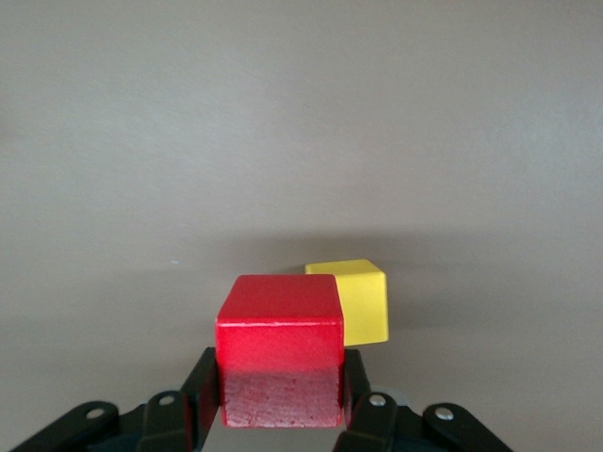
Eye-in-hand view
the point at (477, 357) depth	0.307 m
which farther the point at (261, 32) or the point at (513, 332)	the point at (513, 332)
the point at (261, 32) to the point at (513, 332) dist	0.314 m
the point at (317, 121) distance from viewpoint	0.275 m
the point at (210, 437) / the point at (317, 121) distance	0.267 m
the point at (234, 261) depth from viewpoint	0.283 m
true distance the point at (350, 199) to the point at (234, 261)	0.102 m
